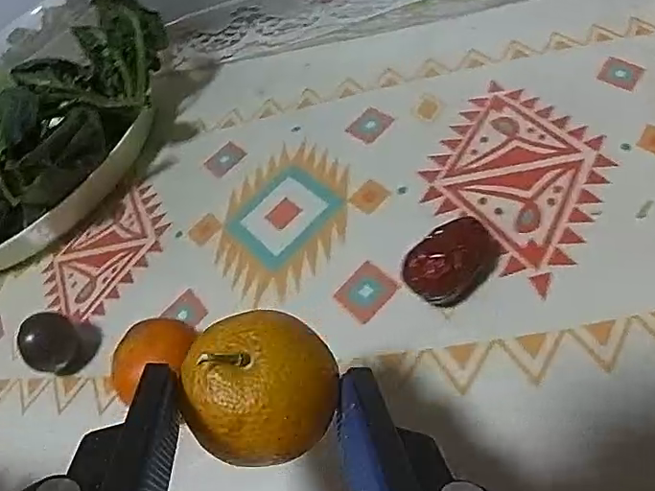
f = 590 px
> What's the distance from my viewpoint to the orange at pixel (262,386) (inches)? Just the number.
4.2
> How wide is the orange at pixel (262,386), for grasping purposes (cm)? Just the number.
3.1
